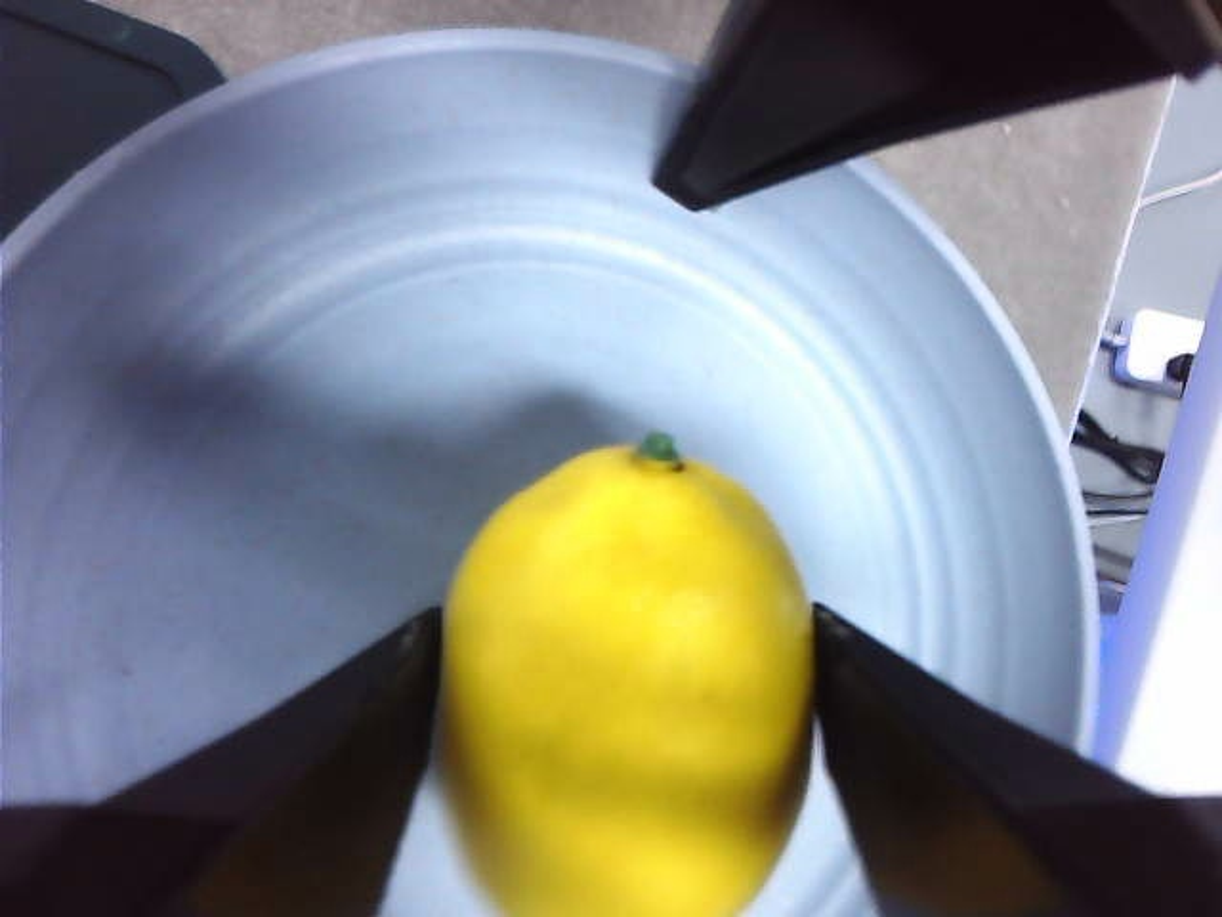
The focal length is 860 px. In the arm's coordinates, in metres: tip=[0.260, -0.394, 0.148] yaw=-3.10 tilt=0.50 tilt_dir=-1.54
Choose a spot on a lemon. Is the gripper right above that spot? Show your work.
Lemon: at (631, 663)
Where the gripper would land: (624, 635)
Gap right in the image ≈ 0.001 m
Gap up in the image ≈ -0.002 m
Image right, in the arm's axes = (cos(yaw), sin(yaw)) = (cos(-3.10), sin(-3.10)) = (-0.999, -0.042)
Image up, in the arm's axes = (-sin(yaw), cos(yaw)) = (0.042, -0.999)
Move = gap right × image right + gap up × image up = 0.001 × (-0.999, -0.042) + (-0.002) × (0.042, -0.999) = (-0.001, 0.002) m
New position = tip + move = (0.260, -0.394) + (-0.001, 0.002) = (0.259, -0.392) m
Distance to move = √((-0.001)² + 0.002²) = 0.002 m
Lined up (within 0.02 m)? 0.002 < 0.02, so yes
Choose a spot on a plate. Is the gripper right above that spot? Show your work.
Plate: at (384, 277)
Where the gripper would land: (624, 635)
Gap right in the image ≈ -0.050 m
Gap up in the image ≈ 0.071 m
Image right, in the arm's axes = (cos(yaw), sin(yaw)) = (cos(-3.10), sin(-3.10)) = (-0.999, -0.042)
Image up, in the arm's axes = (-sin(yaw), cos(yaw)) = (0.042, -0.999)
Move = gap right × image right + gap up × image up = -0.050 × (-0.999, -0.042) + 0.071 × (0.042, -0.999) = (0.053, -0.069) m
New position = tip + move = (0.260, -0.394) + (0.053, -0.069) = (0.313, -0.463) m
Distance to move = √(0.053² + (-0.069)²) = 0.087 m
Lined up (within 0.02 m)? 0.087 ≥ 0.02, so no
